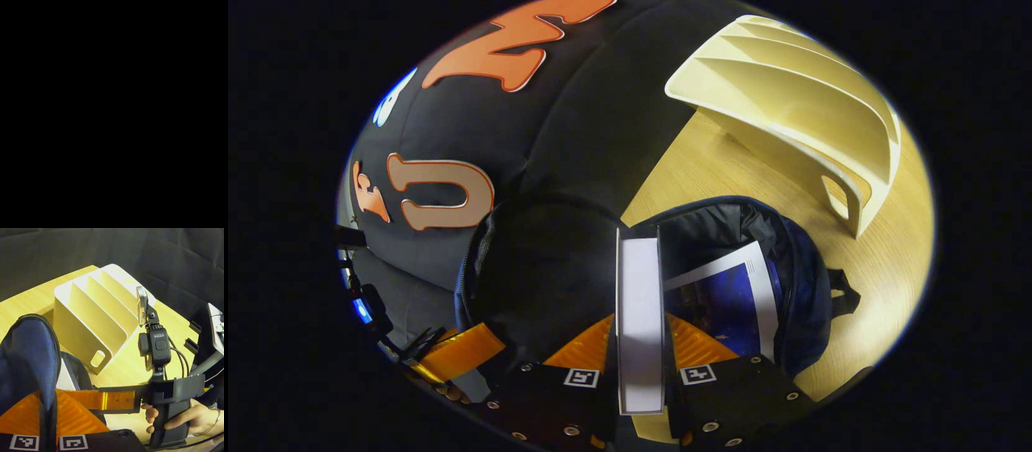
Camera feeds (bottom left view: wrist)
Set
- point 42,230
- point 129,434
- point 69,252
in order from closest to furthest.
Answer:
point 129,434, point 42,230, point 69,252

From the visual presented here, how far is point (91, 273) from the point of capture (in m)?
0.501

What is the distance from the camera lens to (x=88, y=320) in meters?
0.504

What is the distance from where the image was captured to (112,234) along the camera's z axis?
753mm

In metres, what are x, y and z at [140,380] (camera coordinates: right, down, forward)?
(0.105, 0.151, 0.532)

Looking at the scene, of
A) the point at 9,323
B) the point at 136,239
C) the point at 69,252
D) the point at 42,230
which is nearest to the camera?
the point at 42,230

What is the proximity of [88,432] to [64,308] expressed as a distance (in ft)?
1.208

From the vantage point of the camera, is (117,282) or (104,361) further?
(117,282)

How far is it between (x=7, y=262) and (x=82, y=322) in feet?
1.062

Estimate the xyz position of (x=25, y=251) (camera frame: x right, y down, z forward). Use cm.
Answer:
(-25.0, -32.9, 39.2)

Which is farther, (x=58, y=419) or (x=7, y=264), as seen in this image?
(x=7, y=264)

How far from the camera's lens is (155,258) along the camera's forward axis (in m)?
1.080

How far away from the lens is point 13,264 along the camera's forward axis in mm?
393

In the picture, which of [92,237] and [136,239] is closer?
[92,237]

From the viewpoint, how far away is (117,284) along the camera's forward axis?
0.560m

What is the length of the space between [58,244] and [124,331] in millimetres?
442

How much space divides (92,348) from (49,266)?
43.9cm

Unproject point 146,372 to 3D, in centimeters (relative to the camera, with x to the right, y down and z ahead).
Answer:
(13.0, 12.7, 56.0)

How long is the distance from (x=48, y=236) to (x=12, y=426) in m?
0.590

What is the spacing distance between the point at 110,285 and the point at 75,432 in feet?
1.874

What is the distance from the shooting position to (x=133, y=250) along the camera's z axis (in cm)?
106.1

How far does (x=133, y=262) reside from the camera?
118.1 cm

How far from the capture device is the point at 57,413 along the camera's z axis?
0.325ft
